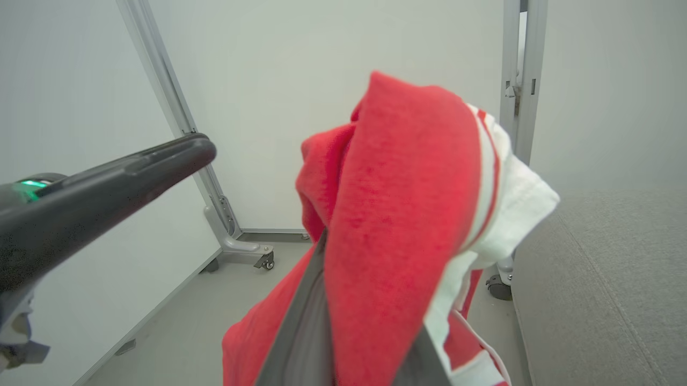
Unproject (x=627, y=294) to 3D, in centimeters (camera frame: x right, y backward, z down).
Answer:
(29.7, -25.9, 10.6)

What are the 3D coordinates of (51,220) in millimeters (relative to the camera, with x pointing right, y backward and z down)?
(-102, -87, 10)

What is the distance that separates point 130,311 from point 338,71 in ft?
2.80

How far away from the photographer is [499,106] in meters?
0.64

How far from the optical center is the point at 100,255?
0.62 m

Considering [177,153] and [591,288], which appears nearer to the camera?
[177,153]

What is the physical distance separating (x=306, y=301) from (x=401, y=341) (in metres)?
0.02

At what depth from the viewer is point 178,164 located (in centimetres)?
11.1

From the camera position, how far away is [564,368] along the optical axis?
11.36 inches

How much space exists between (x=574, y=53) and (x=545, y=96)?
0.320 ft

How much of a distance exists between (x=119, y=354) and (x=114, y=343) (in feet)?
0.41

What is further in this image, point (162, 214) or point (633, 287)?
point (162, 214)

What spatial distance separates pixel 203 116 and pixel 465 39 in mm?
817

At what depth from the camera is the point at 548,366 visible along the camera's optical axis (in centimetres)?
33.0

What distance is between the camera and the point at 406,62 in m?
0.65

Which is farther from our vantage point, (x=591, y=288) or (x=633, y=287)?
(x=591, y=288)

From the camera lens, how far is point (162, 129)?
0.78 m

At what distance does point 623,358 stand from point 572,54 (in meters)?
0.60

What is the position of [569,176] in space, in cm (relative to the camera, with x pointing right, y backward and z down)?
(57.6, -65.1, -4.0)

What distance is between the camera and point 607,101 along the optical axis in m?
0.56

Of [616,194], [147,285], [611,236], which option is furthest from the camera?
[147,285]

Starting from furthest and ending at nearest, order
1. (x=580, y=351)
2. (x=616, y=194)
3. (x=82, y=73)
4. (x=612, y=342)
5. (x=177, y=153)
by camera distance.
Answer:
(x=82, y=73) → (x=616, y=194) → (x=580, y=351) → (x=612, y=342) → (x=177, y=153)

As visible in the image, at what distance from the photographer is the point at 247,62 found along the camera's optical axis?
76.0 cm
